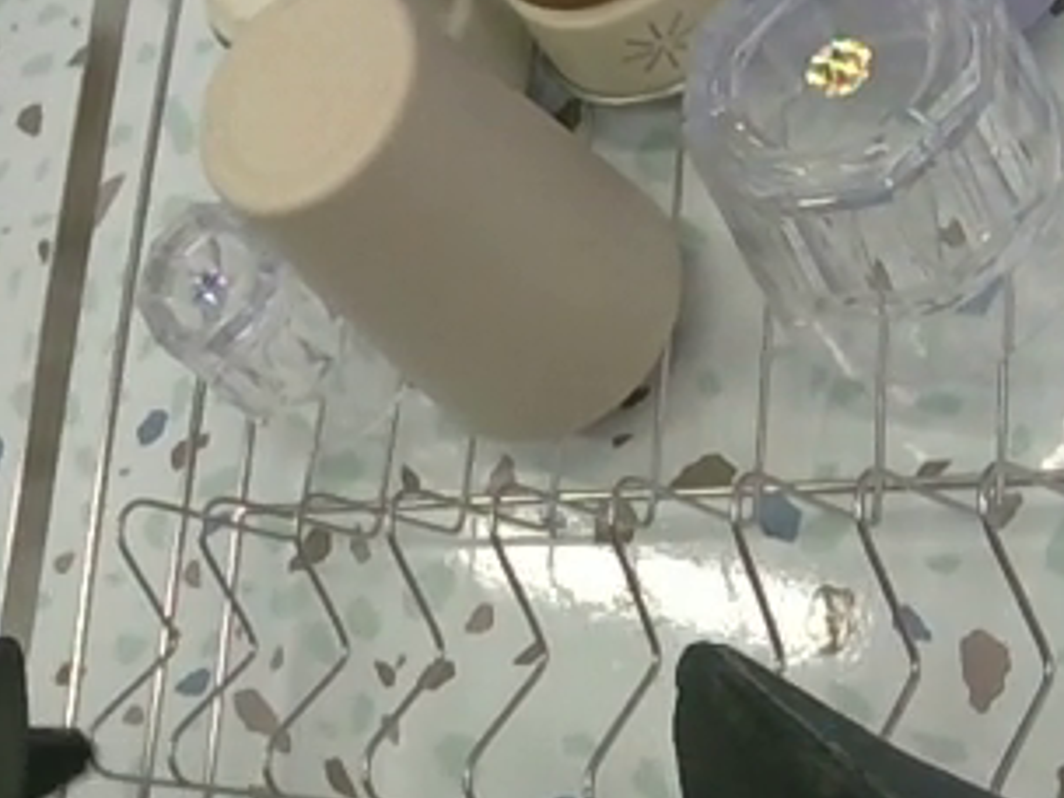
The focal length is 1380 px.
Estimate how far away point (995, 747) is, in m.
0.344
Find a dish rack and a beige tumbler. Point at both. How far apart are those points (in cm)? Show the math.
Dish rack: at (369, 656), depth ≈ 45.3 cm
Beige tumbler: at (477, 243), depth ≈ 32.5 cm
Gap in the image plane ≈ 11.3 cm
Depth gap = 45.3 − 32.5 = 12.8 cm
Straight-line distance = √(gap in the image plane² + depth gap²) = √(11.3² + 12.8²) = 17.1 cm
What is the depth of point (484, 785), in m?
0.420
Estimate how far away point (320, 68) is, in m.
0.309
